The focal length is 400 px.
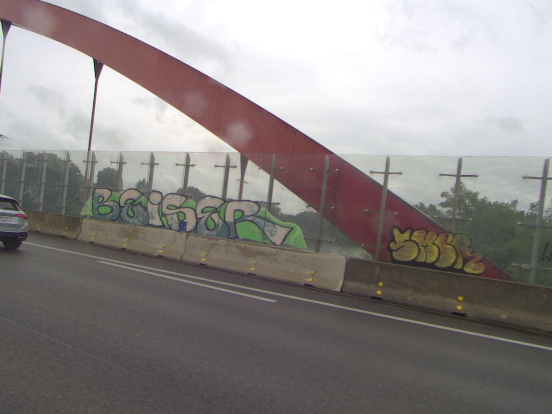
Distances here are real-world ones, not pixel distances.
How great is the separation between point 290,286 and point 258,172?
4480 millimetres

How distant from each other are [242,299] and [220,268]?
5046mm

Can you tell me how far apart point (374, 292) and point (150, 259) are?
7888mm

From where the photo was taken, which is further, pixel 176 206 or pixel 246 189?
pixel 176 206

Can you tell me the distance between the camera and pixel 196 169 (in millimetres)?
16032

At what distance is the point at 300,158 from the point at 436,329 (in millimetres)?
7865

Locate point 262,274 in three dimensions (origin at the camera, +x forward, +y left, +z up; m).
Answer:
(12.95, 0.44, -2.12)

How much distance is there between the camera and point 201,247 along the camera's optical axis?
14.3m

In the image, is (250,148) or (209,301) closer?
(209,301)

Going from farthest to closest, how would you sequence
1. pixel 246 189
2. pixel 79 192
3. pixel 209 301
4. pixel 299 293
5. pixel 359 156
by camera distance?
pixel 79 192, pixel 246 189, pixel 359 156, pixel 299 293, pixel 209 301

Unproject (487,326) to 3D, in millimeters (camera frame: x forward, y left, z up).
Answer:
(10025, -5020, -2749)

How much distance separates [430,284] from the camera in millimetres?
11002

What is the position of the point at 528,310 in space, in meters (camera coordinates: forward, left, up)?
(10.05, -5.93, -2.37)

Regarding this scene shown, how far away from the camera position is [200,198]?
51.8ft

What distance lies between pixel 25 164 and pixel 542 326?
78.9 feet

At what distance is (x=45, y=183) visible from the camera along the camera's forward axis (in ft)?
66.9

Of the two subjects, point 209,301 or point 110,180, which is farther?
point 110,180

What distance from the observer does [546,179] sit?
1124 centimetres

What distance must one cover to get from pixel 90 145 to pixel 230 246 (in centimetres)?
1196

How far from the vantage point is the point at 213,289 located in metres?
9.45

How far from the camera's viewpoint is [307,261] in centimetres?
1251

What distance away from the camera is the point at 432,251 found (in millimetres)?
12242

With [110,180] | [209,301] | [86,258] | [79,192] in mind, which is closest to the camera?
[209,301]
